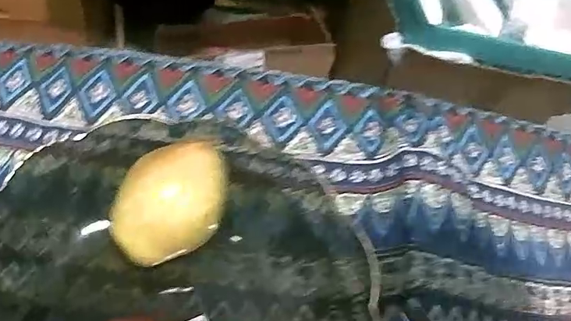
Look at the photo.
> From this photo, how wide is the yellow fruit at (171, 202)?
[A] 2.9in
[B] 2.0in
A
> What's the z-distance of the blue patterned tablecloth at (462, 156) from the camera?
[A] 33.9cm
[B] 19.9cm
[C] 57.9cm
A
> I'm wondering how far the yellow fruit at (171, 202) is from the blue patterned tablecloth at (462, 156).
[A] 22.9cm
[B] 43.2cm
A
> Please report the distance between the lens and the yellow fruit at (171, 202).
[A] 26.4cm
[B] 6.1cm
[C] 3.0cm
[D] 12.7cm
A
